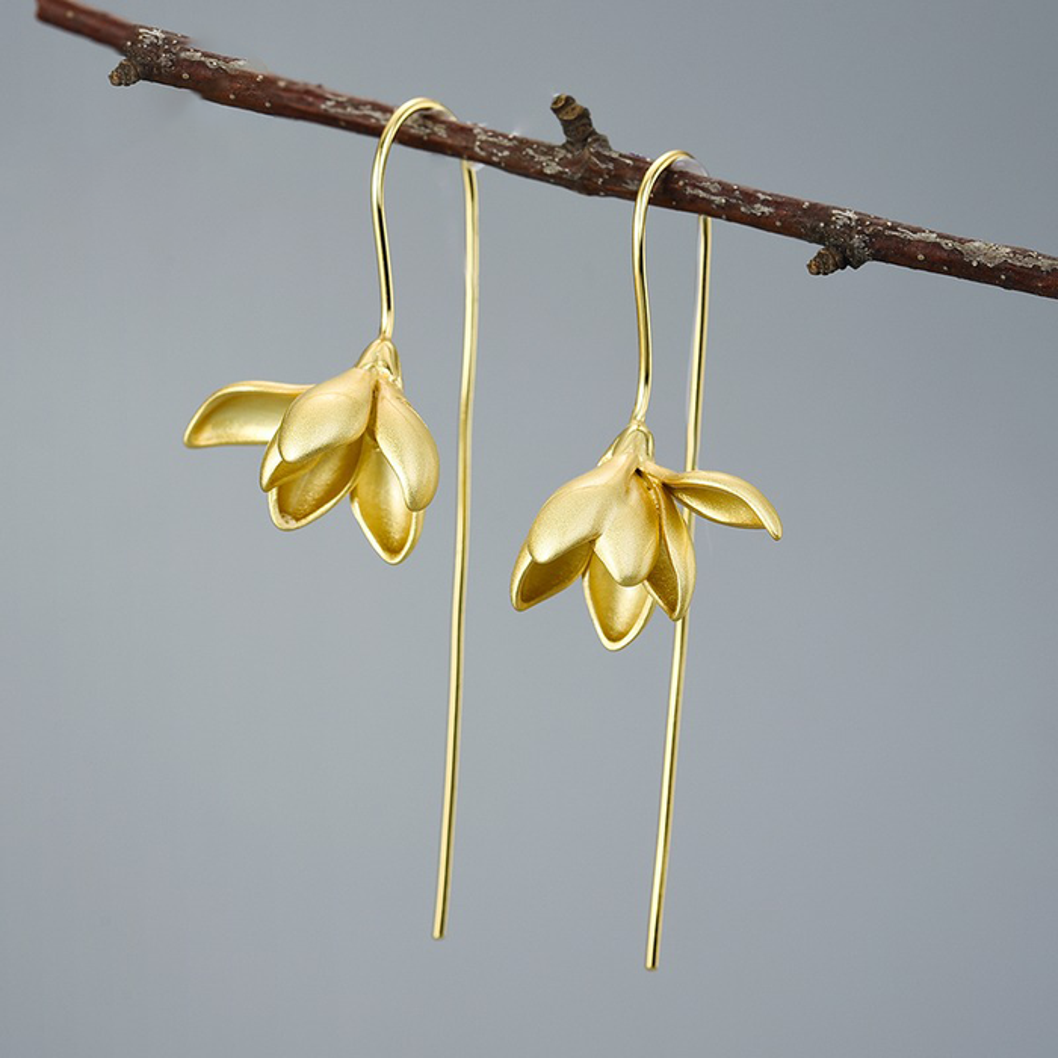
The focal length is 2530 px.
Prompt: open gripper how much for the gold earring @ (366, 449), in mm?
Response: 19 millimetres

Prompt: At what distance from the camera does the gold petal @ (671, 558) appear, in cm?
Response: 16.0 centimetres

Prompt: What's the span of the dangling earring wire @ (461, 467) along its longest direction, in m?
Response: 0.057 metres

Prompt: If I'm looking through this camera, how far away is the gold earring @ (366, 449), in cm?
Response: 17.0 centimetres

